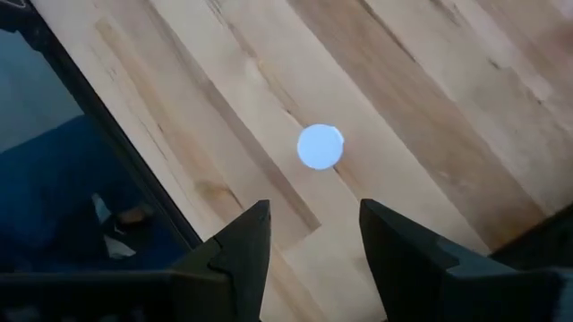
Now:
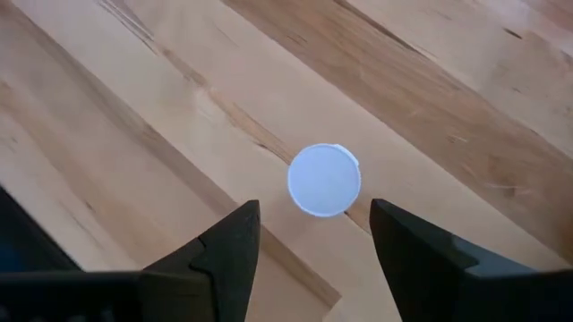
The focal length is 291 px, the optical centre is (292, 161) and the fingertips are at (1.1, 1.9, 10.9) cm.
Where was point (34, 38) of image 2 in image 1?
out of view
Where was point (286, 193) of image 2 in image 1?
[296, 151]
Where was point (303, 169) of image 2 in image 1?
[306, 138]
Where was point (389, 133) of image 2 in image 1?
[380, 121]
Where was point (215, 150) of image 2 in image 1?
[254, 108]
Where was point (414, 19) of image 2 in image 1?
[422, 36]
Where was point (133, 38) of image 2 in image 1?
[207, 7]
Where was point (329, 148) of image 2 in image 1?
[328, 129]
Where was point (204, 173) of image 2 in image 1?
[244, 123]
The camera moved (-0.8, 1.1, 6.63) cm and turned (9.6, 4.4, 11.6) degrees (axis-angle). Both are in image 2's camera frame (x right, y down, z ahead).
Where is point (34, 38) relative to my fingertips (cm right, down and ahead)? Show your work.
In image 1: out of view, so can't triangulate
Depth ≈ 19.3 cm
Right of the camera ≈ -17.4 cm
Down from the camera ≈ -8.3 cm
Offset = (right, down, depth) − fingertips = (-17.4, -8.3, 19.3) − (1.1, 1.9, 10.9) = (-18.5, -10.2, 8.4) cm
Between the fingers? no
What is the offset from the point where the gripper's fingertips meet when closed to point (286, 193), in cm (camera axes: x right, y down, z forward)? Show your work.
In image 1: (296, 151)
Lens distortion: small
With the camera's turn undone = (296, 151) rotated by (-9.6, -4.4, -11.6) degrees = (277, 201)
Disparity in x = 277 − 286 = -9 px, too small to triangulate
Depth ≈ 16.8 cm
Right of the camera = (x − centre x) × depth ÷ focal length = (286 − 292) × 16.8 ÷ 291 = -0.3 cm
Down from the camera = (y − centre y) × depth ÷ focal length = (193 − 161) × 16.8 ÷ 291 = 1.8 cm
Offset = (right, down, depth) − fingertips = (-0.3, 1.8, 16.8) − (1.1, 1.9, 10.9) = (-1.4, -0.1, 5.9) cm
Between the fingers? no
